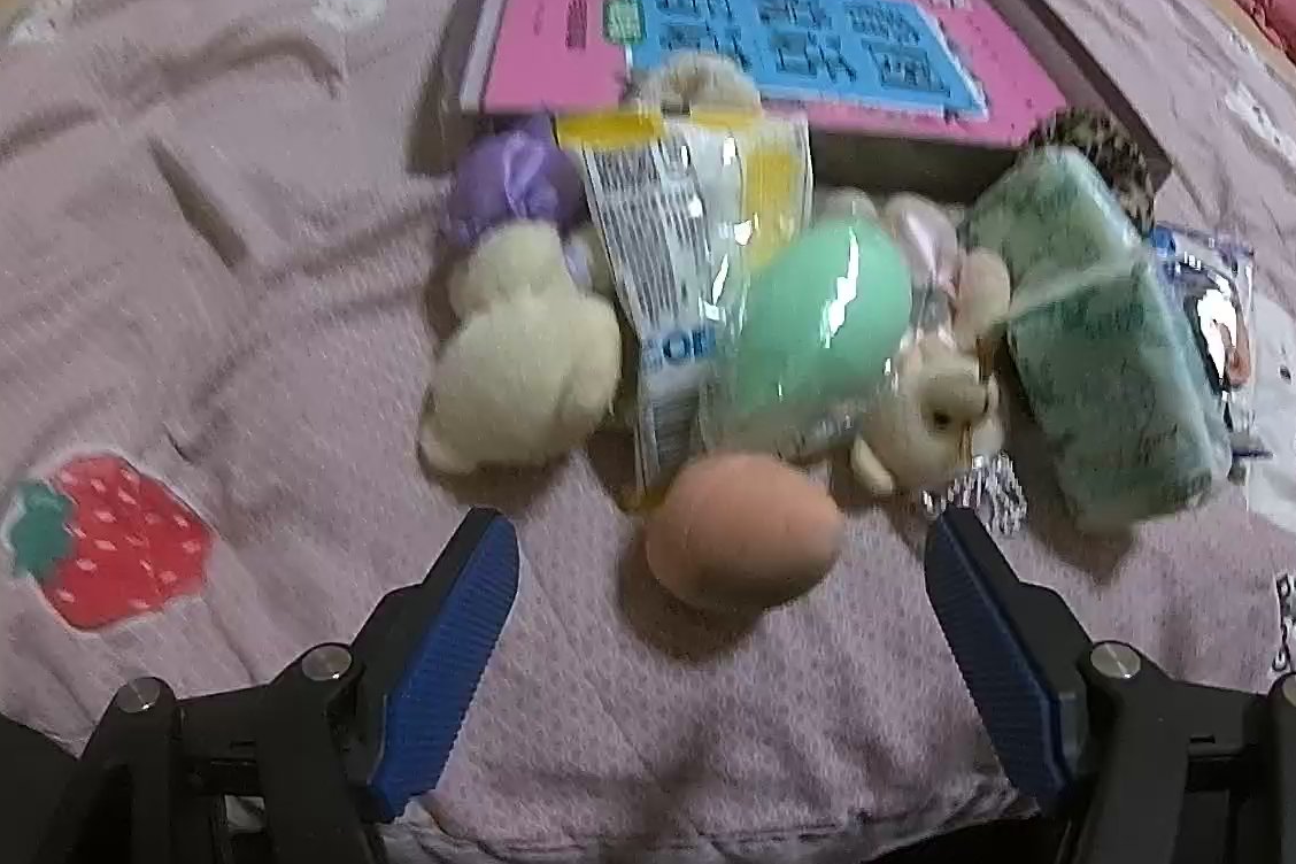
Of the cream plush or the peach sponge at x=742, y=531, which would a right-moving sweep hit last?
the peach sponge
Is the x-value of the cream plush larger than that of the peach sponge at x=742, y=531 in the image?
no
Sliding a ruler held flat across the picture from its bottom edge upward, which of the cream plush or the peach sponge at x=742, y=531 does the ruler reach first?
the peach sponge
